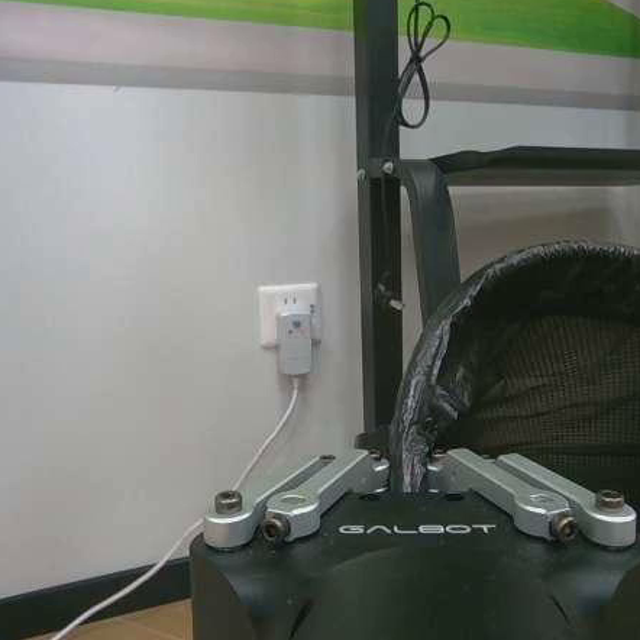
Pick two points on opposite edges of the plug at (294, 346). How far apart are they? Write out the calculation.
Physical size ~ 8.5 cm
Edge pixels: (294, 313), (294, 375)
Size in the image = 375 - 313 = 62 px
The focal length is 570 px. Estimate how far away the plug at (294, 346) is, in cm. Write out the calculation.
Depth = focal length * physical size / size in the image = 570 * 8.5 / 62 = 78.1 cm
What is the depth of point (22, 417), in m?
0.690
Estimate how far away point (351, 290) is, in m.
0.821
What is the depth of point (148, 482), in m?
0.757
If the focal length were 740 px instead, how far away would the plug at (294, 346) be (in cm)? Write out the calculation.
Depth = focal length * physical size / size in the image = 740 * 8.5 / 62 = 101.5 cm
